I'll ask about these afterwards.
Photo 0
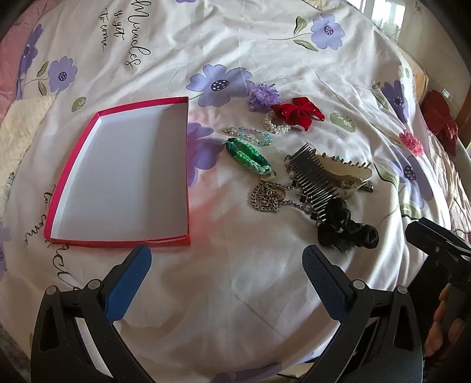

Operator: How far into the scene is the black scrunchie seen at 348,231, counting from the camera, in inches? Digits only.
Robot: 5.8
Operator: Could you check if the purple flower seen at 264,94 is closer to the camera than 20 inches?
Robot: Yep.
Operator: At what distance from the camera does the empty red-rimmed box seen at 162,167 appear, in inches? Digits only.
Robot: 9.7
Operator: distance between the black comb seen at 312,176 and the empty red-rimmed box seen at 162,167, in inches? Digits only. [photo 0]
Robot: 8.2
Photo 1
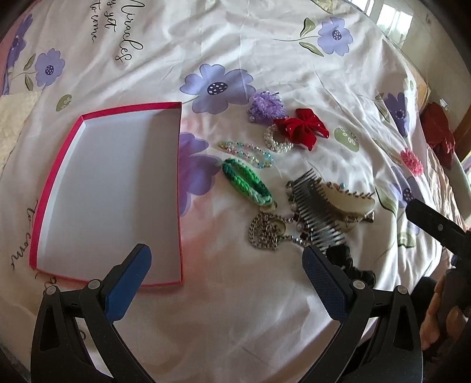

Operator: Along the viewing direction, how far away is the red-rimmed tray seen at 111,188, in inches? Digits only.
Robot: 8.3
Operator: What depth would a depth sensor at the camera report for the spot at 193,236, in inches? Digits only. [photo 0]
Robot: 7.7
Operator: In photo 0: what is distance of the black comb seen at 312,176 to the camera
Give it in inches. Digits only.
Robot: 8.6
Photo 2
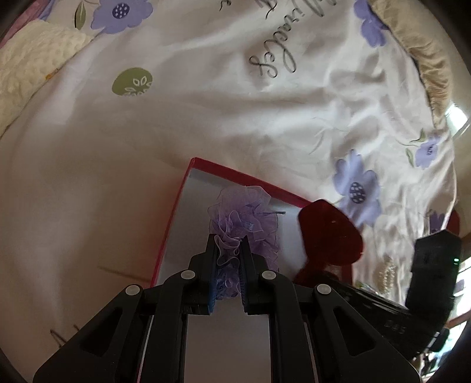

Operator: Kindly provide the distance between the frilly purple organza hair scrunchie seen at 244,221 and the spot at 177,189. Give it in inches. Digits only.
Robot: 3.1
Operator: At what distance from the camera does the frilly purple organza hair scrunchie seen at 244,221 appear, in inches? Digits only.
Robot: 4.4
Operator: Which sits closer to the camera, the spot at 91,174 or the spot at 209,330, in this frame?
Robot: spot at 209,330
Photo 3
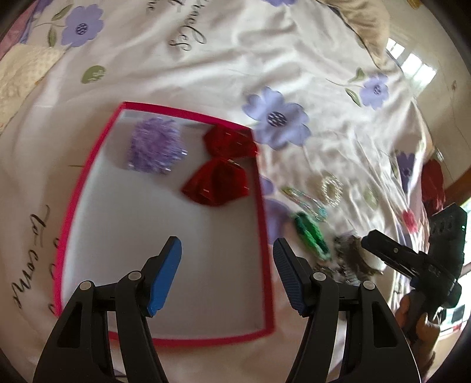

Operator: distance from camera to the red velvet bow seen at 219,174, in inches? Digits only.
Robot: 8.7
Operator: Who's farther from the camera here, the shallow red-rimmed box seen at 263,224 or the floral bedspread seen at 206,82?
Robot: floral bedspread
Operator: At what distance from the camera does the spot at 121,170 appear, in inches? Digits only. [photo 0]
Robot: 9.5
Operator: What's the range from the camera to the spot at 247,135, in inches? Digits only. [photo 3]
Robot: 10.6
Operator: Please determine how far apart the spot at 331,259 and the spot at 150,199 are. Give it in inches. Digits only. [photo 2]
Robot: 7.0
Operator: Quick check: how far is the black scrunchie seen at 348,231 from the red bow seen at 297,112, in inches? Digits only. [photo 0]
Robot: 9.5
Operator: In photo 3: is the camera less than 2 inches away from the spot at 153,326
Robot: Nope.
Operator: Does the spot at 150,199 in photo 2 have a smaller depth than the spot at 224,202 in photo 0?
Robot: Yep.
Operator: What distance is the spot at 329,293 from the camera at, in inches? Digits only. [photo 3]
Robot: 2.4
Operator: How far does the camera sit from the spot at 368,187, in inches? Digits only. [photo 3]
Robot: 13.6
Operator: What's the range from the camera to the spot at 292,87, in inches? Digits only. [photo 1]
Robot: 14.1
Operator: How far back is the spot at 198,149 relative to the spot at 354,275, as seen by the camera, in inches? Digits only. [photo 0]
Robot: 4.9
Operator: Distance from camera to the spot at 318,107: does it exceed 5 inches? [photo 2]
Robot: Yep.
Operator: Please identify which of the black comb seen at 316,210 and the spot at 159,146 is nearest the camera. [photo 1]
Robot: black comb seen at 316,210
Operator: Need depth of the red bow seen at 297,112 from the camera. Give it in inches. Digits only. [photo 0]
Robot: 11.7
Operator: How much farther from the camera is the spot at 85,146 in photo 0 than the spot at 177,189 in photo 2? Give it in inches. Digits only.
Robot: 3.8
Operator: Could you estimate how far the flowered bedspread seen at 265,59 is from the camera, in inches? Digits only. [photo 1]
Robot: 15.0
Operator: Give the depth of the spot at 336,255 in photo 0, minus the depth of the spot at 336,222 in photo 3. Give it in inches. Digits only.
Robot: -4.3
